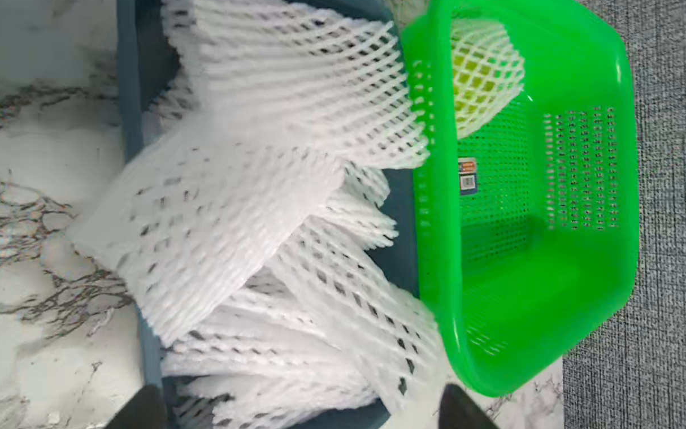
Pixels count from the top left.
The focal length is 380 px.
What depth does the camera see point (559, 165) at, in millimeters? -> 500 mm.
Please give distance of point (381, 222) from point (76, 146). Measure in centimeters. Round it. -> 16 cm.
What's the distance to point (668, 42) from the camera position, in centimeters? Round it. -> 55 cm.
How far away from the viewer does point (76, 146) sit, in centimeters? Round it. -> 17 cm.
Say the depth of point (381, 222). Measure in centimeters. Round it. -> 21 cm.
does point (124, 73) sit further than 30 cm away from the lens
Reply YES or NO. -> NO.
